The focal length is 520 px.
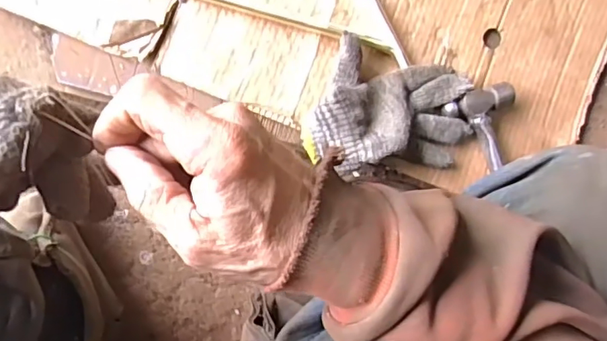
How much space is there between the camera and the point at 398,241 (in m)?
0.259

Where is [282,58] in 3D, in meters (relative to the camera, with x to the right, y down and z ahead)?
(-0.023, -0.126, 0.587)

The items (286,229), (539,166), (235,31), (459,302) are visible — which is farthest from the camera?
(235,31)

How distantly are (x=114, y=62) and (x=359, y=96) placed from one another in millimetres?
266

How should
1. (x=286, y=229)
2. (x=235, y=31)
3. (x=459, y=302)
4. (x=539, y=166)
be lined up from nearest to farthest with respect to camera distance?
(x=286, y=229) → (x=459, y=302) → (x=539, y=166) → (x=235, y=31)

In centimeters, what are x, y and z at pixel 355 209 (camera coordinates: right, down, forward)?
(2.6, 2.0, 26.3)

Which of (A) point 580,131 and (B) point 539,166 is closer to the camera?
(B) point 539,166

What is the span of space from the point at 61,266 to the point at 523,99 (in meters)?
0.535

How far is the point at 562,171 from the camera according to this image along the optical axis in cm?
33.0

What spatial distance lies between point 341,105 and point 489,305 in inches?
12.65

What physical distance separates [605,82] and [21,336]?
68.1 cm

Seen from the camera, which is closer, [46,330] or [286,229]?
[286,229]

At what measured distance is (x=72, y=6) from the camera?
1.821ft

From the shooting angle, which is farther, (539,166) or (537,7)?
(537,7)

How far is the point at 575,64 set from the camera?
0.624 m

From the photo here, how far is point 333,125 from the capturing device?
552 millimetres

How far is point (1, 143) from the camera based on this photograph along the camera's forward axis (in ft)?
0.724

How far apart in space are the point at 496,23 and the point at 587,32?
0.109 meters

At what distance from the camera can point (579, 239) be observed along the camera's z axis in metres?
0.315

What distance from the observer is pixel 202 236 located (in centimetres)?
23.3

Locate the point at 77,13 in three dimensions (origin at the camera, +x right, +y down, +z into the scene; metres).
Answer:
(-0.242, -0.169, 0.556)

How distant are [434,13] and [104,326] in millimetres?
499

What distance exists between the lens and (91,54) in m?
0.555
